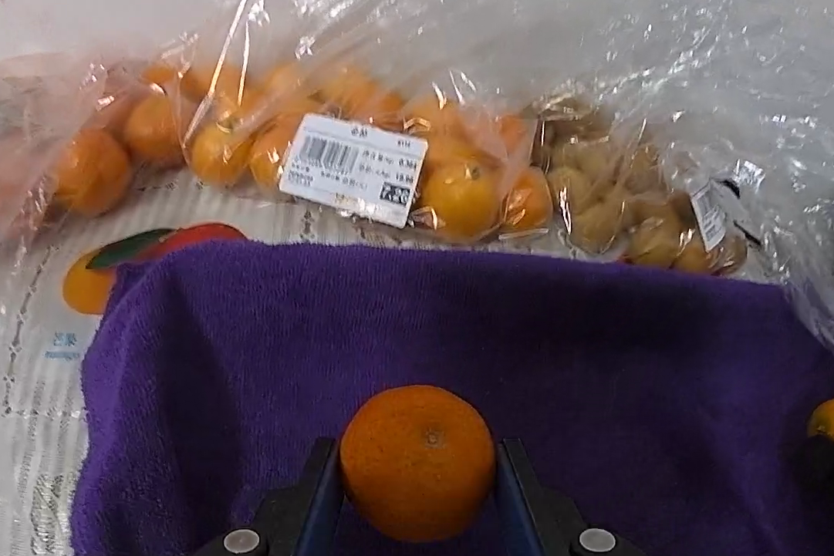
If the purple towel at pixel (654, 395) swapped spots with whatever lies at the centre of the frame, would the centre item head right or left? Return JSON.
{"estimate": "right"}
Of the statements the smaller orange at pixel (530, 203) is nearer or the large round orange at pixel (418, 447) is nearer, regarding closeness to the lens, which one holds? Return JSON.
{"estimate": "the large round orange is nearer"}
If a point cloud filter discards everything beyond a cutoff distance, which of the large round orange at pixel (418, 447) or the smaller orange at pixel (530, 203) could survive while the other is cut? Return JSON.
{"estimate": "the large round orange"}
If one arm comes in from the left edge of the photo and another from the right, which arm is nearer to the purple towel at pixel (654, 395), left or right? Return JSON.
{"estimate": "right"}
